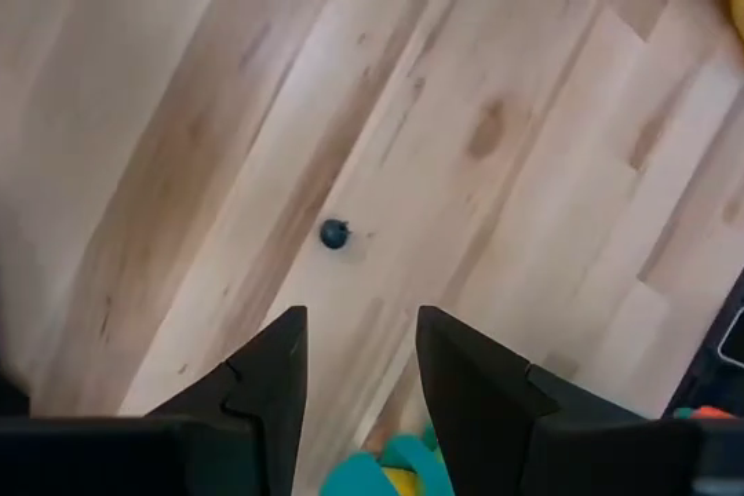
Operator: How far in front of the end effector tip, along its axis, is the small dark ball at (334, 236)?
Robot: 4.4 inches
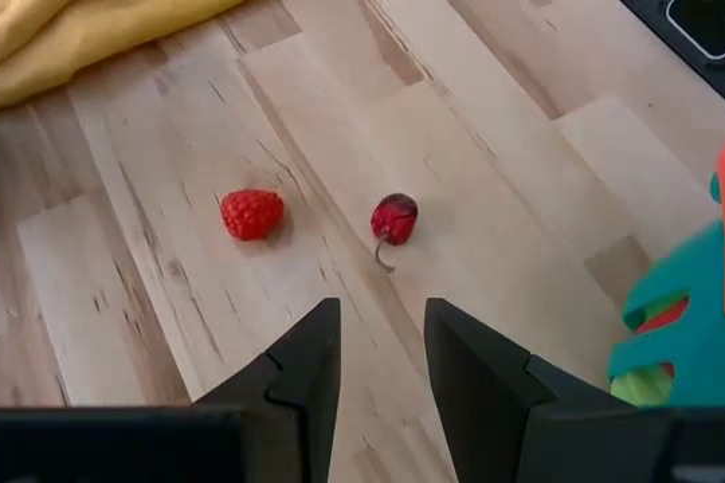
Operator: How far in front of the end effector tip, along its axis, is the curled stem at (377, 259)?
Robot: 3.6 inches
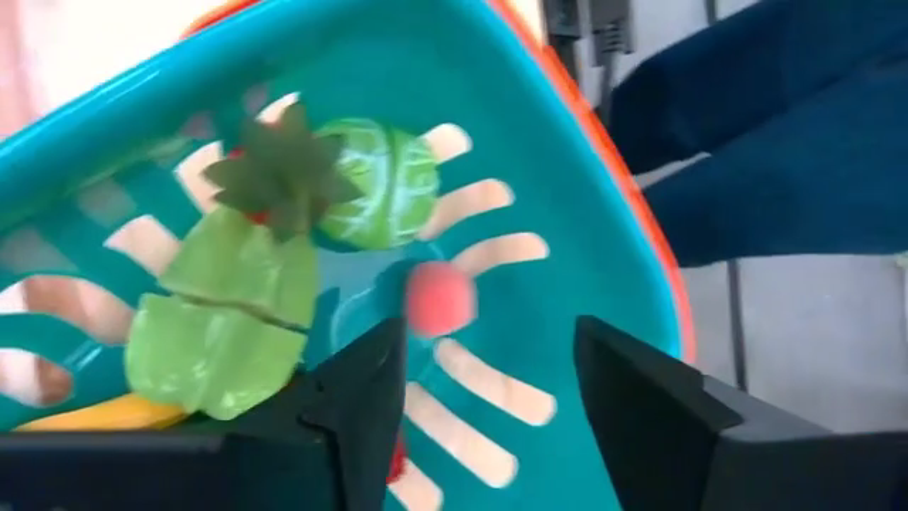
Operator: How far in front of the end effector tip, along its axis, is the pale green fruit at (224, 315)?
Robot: 1.1 inches
